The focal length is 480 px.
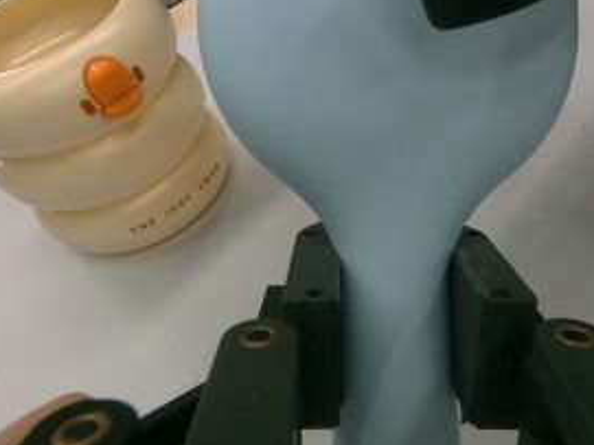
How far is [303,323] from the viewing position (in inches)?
2.93

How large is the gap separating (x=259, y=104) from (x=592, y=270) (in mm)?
170

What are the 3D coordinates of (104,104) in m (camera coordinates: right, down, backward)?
(-0.071, -0.044, -0.186)

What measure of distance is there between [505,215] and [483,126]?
157mm

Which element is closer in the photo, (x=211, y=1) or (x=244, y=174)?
(x=211, y=1)

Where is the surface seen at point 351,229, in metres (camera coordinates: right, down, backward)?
(0.009, 0.001, -0.077)

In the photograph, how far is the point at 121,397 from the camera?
203mm

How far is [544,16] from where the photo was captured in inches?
2.63

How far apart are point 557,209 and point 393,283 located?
0.162 meters

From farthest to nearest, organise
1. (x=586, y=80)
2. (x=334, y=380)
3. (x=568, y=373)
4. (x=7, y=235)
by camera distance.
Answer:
(x=7, y=235) > (x=586, y=80) > (x=334, y=380) > (x=568, y=373)

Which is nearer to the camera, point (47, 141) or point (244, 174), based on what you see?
point (47, 141)

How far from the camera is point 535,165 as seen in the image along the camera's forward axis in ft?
0.727

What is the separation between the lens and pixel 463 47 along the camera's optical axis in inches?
2.60

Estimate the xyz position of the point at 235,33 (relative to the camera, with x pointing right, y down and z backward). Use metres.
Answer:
(-0.009, -0.028, -0.072)

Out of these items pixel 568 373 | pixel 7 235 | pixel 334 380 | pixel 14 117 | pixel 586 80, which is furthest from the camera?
pixel 7 235

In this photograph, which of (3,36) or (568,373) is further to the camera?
(3,36)

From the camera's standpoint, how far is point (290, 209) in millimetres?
246

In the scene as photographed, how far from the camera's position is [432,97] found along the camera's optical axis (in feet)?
0.221

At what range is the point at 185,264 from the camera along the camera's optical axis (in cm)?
24.1

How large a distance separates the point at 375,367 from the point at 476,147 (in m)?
0.042

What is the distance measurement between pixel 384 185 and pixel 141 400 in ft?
0.551

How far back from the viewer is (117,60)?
7.34 inches
